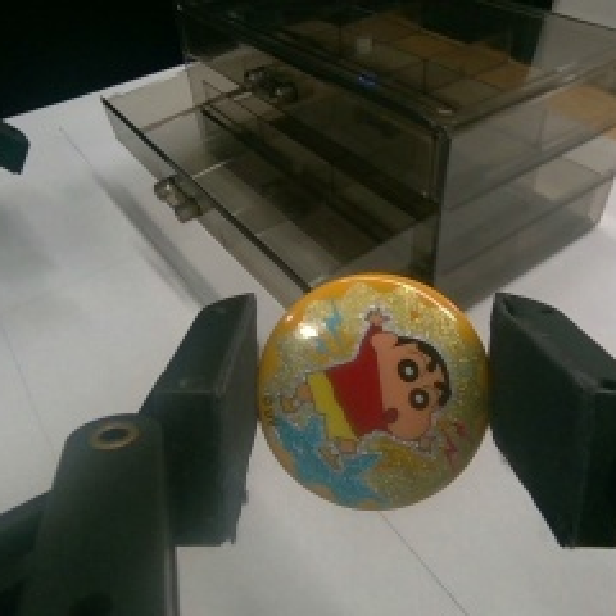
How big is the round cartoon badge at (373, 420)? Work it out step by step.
Physical size ≈ 3.8 cm
Opposite edges: (373, 275), (373, 509)
Size in the image = 509 - 275 = 234 px
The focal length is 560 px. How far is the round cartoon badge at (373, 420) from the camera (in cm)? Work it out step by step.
Depth = focal length * physical size / size in the image = 560 * 3.8 / 234 = 9.1 cm
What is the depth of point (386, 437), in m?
0.088
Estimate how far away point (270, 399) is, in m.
0.091
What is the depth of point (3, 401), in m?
0.253
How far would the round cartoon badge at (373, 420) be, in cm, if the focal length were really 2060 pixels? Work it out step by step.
Depth = focal length * physical size / size in the image = 2060 * 3.8 / 234 = 33.5 cm
